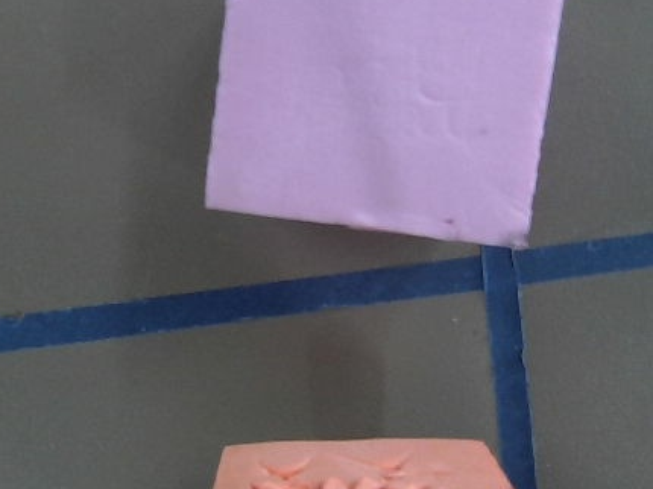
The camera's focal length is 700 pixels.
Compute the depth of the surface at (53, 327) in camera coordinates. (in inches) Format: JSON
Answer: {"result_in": 7.5}
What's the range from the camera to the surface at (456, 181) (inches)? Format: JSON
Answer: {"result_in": 5.3}
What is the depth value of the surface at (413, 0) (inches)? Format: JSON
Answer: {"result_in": 5.1}
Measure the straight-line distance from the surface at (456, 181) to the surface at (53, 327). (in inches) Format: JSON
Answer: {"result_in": 4.7}
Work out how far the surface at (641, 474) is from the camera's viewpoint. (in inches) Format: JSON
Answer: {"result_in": 8.2}
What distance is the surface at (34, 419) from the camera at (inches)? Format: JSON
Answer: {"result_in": 7.6}
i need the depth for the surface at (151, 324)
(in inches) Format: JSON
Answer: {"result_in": 7.6}
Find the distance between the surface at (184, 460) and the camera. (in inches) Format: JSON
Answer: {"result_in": 7.8}
